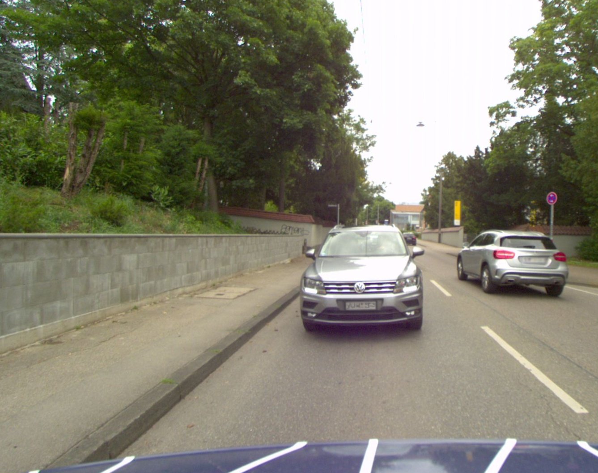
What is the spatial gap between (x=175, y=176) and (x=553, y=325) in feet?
38.8

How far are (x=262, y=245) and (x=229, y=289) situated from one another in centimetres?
407

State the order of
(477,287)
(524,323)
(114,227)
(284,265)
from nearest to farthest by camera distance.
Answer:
(524,323) < (114,227) < (477,287) < (284,265)

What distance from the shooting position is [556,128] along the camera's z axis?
67.9ft

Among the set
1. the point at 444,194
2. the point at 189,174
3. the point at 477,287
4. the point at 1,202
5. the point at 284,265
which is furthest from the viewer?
the point at 444,194

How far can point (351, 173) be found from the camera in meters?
28.3

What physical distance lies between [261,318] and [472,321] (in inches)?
145

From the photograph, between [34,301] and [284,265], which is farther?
[284,265]

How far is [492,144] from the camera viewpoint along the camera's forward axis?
22.1 meters

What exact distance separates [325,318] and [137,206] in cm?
898

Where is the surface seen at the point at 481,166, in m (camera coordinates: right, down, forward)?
(12.24, -4.66, 25.33)

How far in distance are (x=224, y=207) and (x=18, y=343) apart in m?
19.9

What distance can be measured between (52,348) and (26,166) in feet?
19.5

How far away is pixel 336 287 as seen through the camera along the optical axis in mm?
5558

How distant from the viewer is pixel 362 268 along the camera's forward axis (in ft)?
19.9

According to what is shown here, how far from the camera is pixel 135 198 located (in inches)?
479

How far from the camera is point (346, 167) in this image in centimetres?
2555

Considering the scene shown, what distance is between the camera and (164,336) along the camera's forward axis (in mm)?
6196

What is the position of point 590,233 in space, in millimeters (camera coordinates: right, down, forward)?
(16761, -177, 20635)

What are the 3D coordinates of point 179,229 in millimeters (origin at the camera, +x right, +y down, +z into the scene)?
(-3378, -204, 13079)

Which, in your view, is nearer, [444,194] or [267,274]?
[267,274]

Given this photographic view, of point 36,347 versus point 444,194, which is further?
point 444,194

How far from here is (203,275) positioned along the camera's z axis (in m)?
9.85
